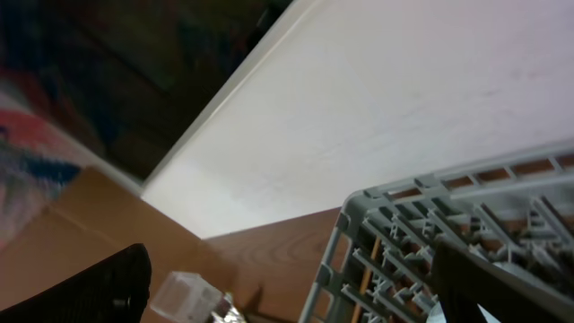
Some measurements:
Seen from the wrist camera, the grey rack seen at 489,220 is offset from the fingertips by 0.228 meters to the right.
For the fingertips to be even with the grey rack seen at 489,220, the arm must advance 0.196 meters.
